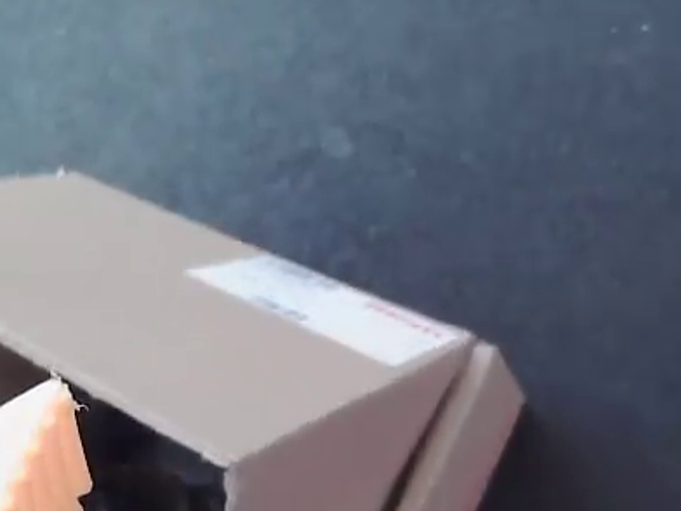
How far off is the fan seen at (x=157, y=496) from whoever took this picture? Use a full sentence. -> From the viewpoint of this photo, the fan seen at (x=157, y=496) is 0.370 m away.
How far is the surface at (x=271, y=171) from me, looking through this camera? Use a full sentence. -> The surface at (x=271, y=171) is at a depth of 0.422 m.
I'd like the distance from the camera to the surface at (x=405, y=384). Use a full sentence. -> From the lens, the surface at (x=405, y=384) is about 0.249 m away.
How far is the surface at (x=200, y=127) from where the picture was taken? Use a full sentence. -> Measured from the camera, the surface at (x=200, y=127) is 0.442 m away.
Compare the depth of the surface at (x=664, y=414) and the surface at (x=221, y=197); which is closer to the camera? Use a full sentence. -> Between the surface at (x=664, y=414) and the surface at (x=221, y=197), the one more in the foreground is the surface at (x=664, y=414).
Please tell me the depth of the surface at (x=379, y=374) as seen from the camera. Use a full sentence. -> Along the camera's viewing axis, the surface at (x=379, y=374) is 0.244 m out.
